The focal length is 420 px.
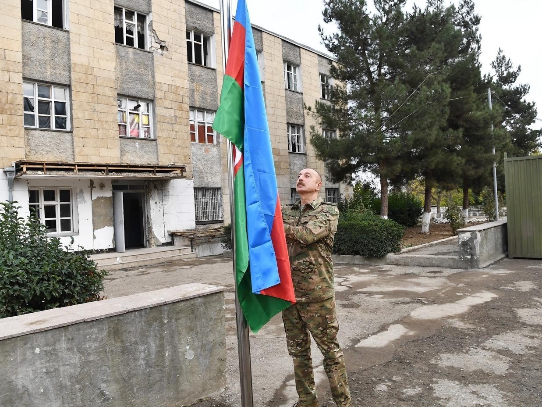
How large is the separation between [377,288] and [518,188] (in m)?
5.55

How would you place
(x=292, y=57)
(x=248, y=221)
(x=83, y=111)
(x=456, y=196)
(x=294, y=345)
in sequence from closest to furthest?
1. (x=248, y=221)
2. (x=294, y=345)
3. (x=83, y=111)
4. (x=292, y=57)
5. (x=456, y=196)

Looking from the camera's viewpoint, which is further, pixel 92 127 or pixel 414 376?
pixel 92 127

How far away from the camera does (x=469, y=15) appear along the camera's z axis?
20.8 m

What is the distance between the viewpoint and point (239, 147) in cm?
266

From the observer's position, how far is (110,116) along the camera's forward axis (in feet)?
47.1

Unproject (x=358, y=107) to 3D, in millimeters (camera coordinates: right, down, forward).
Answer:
(3366, -3696, 16154)

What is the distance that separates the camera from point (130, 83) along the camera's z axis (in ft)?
49.3

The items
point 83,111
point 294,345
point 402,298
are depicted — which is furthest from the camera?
point 83,111

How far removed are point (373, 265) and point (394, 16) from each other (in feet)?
32.3

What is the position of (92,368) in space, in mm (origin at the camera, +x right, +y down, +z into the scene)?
(-1173, 1082, 2780)

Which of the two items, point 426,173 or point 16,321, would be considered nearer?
point 16,321

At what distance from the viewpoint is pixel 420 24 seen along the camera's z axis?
1654cm

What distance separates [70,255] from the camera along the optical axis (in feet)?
13.5

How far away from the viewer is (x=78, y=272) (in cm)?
390

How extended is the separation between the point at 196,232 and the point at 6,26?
8.69m

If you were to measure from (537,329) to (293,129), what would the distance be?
17689 millimetres

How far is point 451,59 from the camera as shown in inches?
724

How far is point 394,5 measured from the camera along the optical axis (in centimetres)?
1582

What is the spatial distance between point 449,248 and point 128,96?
1212 cm

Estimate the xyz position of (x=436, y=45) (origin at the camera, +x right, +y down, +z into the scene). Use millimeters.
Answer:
(6054, -5774, 15254)

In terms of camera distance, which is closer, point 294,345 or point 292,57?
point 294,345

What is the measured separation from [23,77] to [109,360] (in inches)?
495
